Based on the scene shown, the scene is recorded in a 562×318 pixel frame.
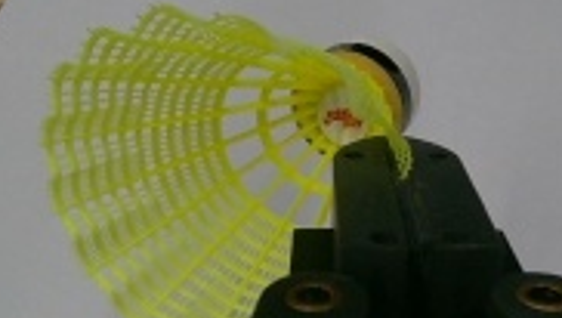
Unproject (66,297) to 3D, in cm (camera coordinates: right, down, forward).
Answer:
(-8.5, 5.6, 27.6)

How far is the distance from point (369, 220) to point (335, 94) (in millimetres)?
78

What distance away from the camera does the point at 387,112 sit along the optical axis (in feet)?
0.434

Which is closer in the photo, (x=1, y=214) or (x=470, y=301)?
(x=470, y=301)

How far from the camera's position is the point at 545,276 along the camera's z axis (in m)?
0.077

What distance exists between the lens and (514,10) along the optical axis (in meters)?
0.300

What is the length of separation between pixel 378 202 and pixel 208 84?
69 mm

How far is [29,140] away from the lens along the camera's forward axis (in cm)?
32.1

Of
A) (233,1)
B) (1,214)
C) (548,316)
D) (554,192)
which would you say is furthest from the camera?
(233,1)

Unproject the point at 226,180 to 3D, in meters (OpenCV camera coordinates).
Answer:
(-0.013, 0.005, 0.164)

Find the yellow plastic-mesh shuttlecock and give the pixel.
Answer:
[202,174]

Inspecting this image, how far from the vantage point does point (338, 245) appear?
0.087 m

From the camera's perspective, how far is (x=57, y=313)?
0.898ft

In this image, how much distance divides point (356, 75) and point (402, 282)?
7.1 cm

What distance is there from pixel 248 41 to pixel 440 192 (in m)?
0.062

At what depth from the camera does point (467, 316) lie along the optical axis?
0.266 feet

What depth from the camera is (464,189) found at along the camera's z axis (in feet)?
0.322

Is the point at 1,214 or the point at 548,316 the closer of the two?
the point at 548,316
